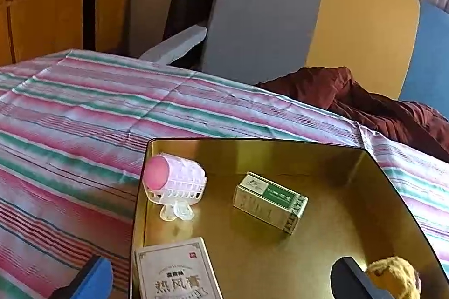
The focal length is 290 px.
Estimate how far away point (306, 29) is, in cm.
88.2
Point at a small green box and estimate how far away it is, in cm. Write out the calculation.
Location: (269, 202)
Endpoints: (237, 185), (300, 217)
Size in pixels = √((300 - 237)² + (217 - 185)²) = 71 px
Physical size ≈ 7.2 cm
Distance from the camera = focal length · physical size / size in pixels = 290 · 7.2 / 71 = 29.4 cm
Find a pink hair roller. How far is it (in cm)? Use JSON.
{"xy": [174, 181], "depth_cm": 25.3}
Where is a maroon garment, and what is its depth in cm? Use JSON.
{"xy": [386, 112], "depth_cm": 59.9}
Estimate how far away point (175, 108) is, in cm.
45.7
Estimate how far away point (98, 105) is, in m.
0.444
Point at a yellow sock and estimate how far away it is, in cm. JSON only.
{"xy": [400, 277], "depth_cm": 19.0}
